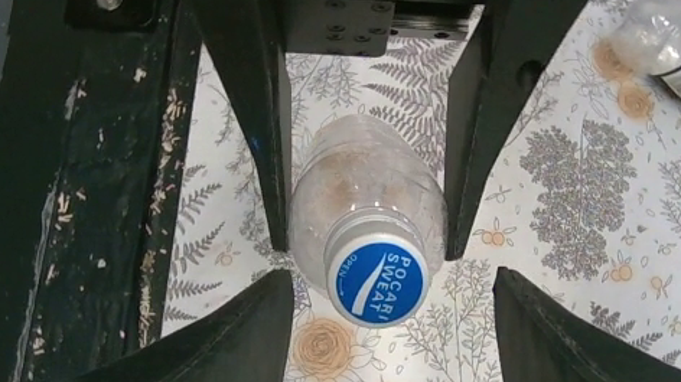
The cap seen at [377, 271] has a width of 1.1 in.
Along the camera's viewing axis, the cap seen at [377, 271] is 6.2 in out.
